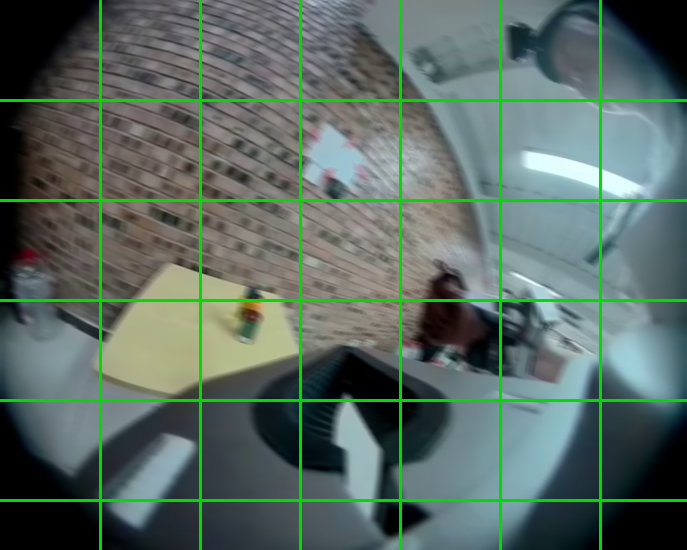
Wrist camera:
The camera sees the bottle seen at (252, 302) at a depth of 45.9 centimeters.
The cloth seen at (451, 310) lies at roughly 20.3 centimeters from the camera.
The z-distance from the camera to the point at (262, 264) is 80.5 centimeters.
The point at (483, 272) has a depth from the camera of 314.2 centimeters.
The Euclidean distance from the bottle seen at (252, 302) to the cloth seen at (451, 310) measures 51.0 centimeters.
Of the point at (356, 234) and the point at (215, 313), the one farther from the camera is the point at (356, 234).
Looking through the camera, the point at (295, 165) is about 69.3 centimeters away.
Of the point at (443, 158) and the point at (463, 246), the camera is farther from the point at (463, 246).
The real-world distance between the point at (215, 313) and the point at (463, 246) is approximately 259.6 centimeters.
